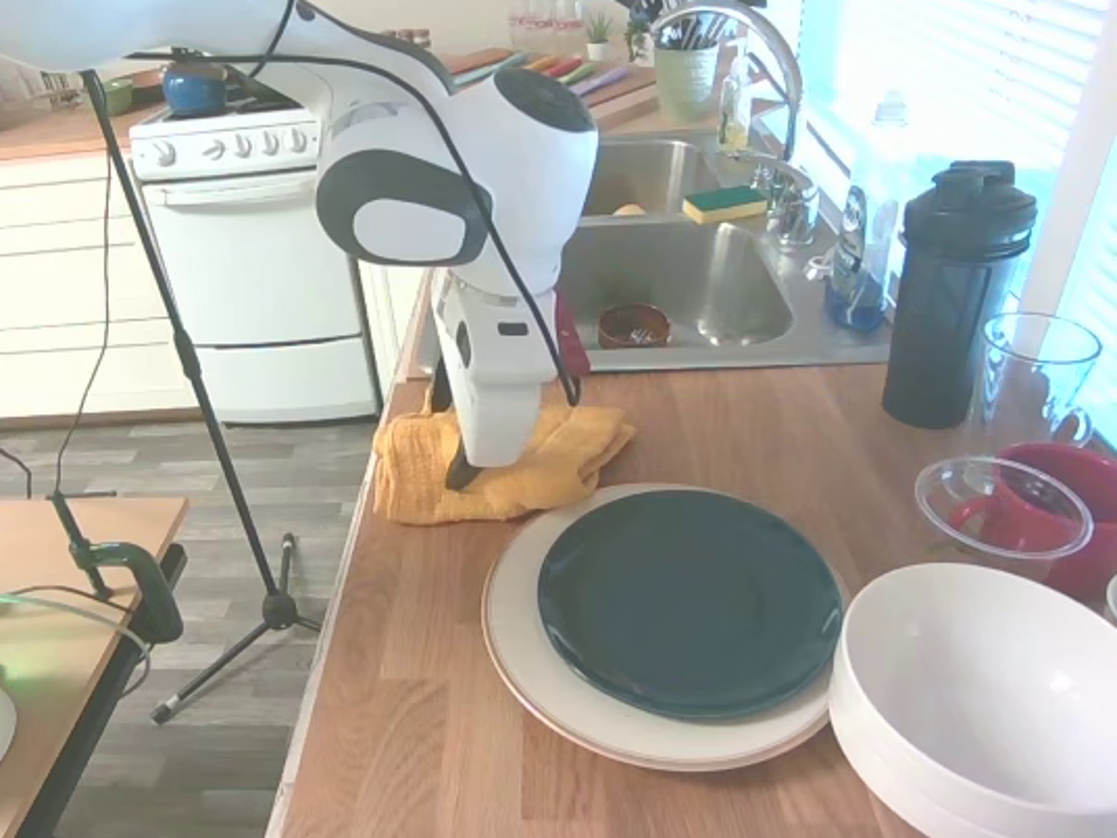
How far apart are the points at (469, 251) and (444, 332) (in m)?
0.171
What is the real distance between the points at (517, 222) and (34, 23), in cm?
28.3
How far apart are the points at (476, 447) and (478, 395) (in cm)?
4.3
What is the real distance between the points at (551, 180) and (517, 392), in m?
0.150
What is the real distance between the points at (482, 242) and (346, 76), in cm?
15.6
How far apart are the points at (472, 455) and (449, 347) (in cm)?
11.2
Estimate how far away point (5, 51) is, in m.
0.415
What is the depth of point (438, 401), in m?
0.748
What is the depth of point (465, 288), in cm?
55.9
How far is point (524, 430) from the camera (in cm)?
57.5
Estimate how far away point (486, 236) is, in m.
0.512
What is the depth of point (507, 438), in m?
0.577
